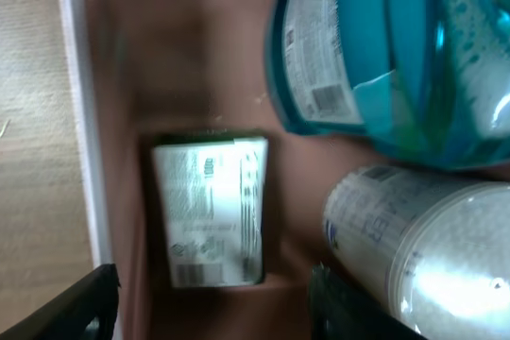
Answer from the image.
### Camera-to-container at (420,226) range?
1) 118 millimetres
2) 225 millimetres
1

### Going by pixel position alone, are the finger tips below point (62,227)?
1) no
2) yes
2

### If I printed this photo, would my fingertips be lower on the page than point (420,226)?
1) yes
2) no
1

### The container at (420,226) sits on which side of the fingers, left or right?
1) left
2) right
2

